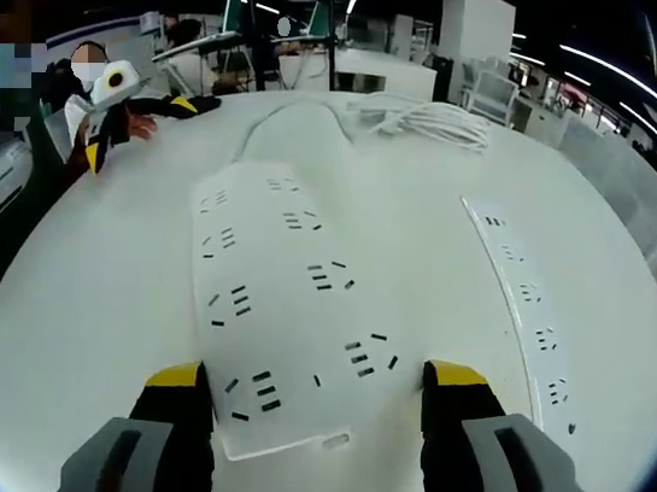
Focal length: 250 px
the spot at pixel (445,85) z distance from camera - 333.6 centimetres
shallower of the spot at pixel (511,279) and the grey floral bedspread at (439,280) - no grey floral bedspread in view
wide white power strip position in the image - (281,294)
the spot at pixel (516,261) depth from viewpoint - 17.9 centimetres
